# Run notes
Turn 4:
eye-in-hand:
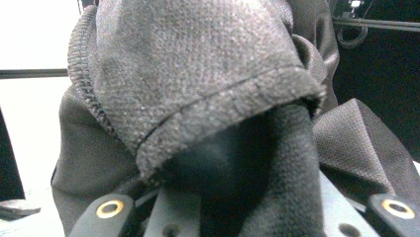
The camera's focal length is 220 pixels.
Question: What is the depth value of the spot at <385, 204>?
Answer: about 6.3 cm

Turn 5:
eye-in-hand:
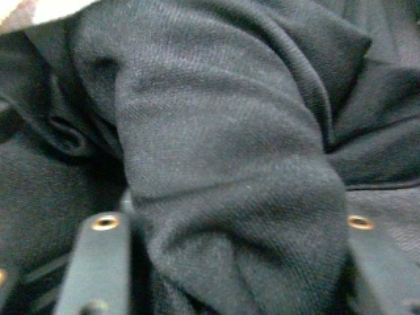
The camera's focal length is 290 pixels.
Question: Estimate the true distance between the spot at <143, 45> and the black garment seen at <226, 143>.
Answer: about 3.7 cm

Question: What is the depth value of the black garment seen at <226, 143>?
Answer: about 6.8 cm

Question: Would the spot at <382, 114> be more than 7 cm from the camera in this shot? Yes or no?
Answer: yes

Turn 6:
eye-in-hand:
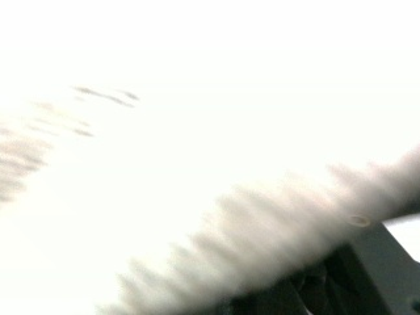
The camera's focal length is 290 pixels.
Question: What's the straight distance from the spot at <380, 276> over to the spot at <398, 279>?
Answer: about 0.3 cm

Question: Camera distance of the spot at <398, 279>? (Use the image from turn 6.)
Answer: about 5.2 cm

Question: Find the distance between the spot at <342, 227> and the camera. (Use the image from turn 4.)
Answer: about 5.8 cm

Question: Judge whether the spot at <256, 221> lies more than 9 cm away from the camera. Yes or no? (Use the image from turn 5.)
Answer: no

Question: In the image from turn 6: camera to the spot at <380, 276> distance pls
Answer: about 5.4 cm

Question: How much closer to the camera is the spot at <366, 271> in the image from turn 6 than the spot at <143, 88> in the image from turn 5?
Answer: 2.1 cm

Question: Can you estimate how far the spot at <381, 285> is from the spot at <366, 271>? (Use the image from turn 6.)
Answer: about 0.4 cm

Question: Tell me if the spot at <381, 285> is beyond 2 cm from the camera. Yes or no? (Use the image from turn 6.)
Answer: yes

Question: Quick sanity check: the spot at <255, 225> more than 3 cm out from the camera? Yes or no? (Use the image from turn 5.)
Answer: yes

